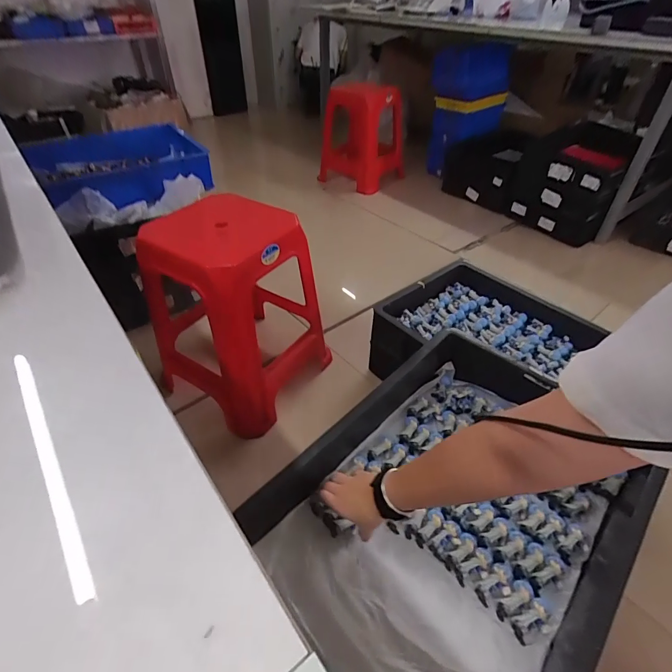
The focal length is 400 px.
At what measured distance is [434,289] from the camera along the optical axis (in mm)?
1170

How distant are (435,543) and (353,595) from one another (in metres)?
0.144

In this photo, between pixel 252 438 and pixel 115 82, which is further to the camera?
pixel 115 82

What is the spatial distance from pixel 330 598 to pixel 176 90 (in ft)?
7.840

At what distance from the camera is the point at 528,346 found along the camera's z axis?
102.8 cm

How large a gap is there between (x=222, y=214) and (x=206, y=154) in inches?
15.92

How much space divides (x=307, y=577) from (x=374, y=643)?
12.0 centimetres

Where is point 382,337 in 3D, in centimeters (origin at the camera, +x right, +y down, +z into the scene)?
(12.1, 0.3, 103.6)

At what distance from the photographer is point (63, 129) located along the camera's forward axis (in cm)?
204.3

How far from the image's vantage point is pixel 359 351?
1430mm

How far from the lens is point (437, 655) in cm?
52.2

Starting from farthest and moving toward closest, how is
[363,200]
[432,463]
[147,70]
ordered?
[147,70] > [363,200] > [432,463]

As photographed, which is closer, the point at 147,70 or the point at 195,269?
the point at 195,269

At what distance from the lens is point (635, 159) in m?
1.561

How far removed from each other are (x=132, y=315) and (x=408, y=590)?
1.074 meters

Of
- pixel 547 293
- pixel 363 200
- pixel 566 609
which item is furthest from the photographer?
pixel 363 200

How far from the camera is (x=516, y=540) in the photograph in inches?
23.98

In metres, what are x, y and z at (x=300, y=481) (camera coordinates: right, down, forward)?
(-0.053, 0.220, 0.603)

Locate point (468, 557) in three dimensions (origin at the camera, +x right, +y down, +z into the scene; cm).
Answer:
(19.6, 32.9, 59.2)

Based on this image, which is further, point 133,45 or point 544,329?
point 133,45

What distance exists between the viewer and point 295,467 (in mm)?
599

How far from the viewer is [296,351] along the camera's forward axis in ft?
3.630

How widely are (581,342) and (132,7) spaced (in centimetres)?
235.8
